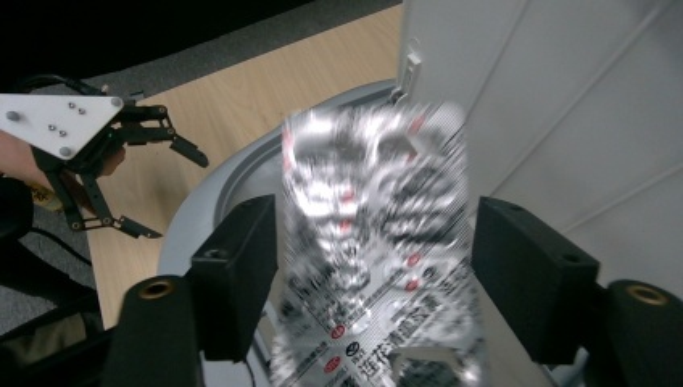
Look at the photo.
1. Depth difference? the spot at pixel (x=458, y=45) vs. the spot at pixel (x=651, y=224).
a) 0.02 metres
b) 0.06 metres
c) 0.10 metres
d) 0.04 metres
d
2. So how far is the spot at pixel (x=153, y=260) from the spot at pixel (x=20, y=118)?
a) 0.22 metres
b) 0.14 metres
a
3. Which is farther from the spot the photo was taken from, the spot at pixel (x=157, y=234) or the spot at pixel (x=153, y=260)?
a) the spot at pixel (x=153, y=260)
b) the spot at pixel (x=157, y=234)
a
